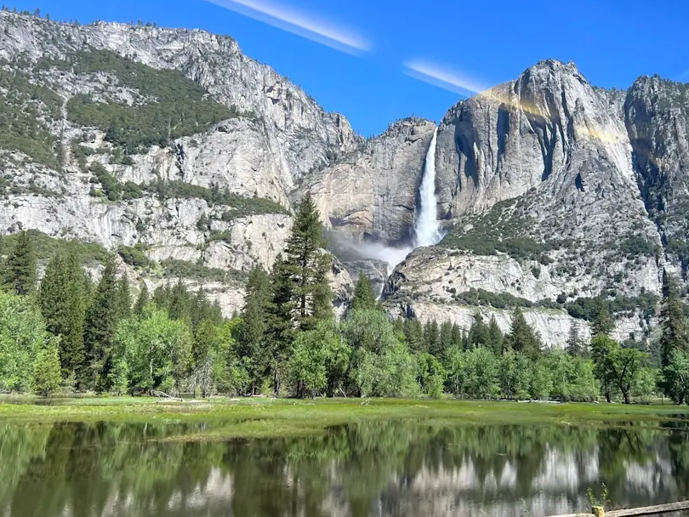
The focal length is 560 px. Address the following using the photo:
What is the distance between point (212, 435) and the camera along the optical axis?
3443 cm

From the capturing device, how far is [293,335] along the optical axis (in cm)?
6643

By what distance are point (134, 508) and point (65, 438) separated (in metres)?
16.3

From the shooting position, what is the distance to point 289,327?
218 ft

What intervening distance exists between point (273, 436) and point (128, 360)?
41502 mm

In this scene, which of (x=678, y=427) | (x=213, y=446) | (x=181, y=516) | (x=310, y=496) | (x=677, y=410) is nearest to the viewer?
(x=181, y=516)

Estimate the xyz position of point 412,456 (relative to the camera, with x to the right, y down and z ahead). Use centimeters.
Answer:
(362, 1057, 3050)

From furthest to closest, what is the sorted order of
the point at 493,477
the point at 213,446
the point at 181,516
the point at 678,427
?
the point at 678,427 > the point at 213,446 > the point at 493,477 > the point at 181,516

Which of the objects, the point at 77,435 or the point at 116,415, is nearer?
the point at 77,435

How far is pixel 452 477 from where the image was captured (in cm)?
2505

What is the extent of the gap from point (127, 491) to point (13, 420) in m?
24.0

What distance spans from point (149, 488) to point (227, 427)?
18.2 meters

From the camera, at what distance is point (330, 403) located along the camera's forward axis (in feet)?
190

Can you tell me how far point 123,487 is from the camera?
20250 mm

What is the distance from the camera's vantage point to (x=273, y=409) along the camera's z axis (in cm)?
5076

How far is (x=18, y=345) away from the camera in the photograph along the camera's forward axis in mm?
63104

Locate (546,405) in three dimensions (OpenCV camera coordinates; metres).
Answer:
(27.57, 20.04, 77.35)

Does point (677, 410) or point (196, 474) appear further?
point (677, 410)

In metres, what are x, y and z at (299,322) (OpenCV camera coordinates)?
(-5.44, 7.87, 69.26)

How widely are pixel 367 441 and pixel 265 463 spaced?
10933mm

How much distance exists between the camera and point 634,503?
2086 centimetres

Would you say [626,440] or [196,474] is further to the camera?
[626,440]

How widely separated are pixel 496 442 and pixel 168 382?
160ft
